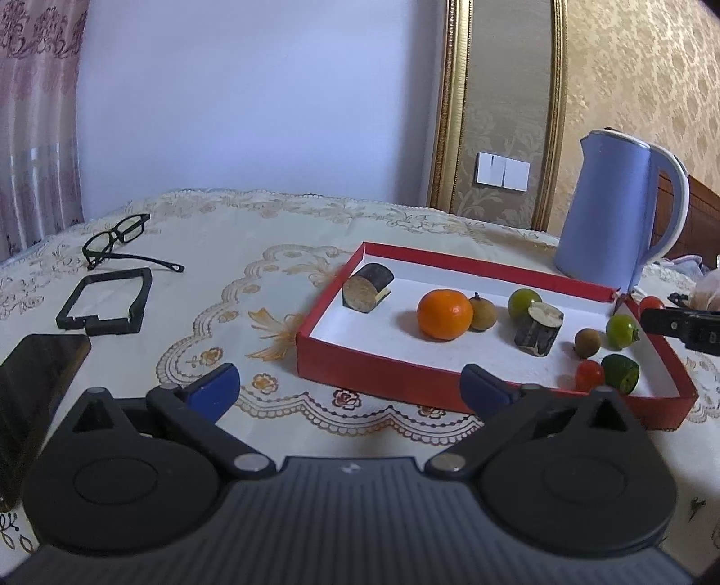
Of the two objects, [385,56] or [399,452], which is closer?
[399,452]

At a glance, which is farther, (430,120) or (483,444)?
(430,120)

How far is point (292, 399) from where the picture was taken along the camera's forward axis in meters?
0.19

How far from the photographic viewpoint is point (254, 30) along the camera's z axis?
0.75m

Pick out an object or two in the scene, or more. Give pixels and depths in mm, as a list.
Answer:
- small brown fruit (484, 312): 263 mm
- dark cut stub (539, 330): 236 mm
- green round fruit (524, 304): 270 mm
- green tomato (622, 331): 241 mm
- small red tomato (590, 375): 198 mm

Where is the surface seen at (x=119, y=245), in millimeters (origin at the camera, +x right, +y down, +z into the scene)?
(-325, -56, 389)

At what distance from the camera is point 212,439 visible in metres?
0.07

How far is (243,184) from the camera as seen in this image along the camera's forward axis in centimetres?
94.8

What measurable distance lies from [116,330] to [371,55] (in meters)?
0.94

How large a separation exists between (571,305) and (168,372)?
1.280 feet

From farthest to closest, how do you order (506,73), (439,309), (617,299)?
(506,73)
(617,299)
(439,309)

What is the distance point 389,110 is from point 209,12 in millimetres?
656

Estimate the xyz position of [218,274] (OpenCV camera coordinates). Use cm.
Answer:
(-13.9, -1.0, 33.5)

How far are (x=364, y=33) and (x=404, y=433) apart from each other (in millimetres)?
1003

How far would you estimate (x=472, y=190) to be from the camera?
2.903 ft

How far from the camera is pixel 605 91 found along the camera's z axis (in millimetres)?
765

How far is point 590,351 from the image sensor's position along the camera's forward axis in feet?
0.76

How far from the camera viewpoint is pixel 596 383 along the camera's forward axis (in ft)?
0.63
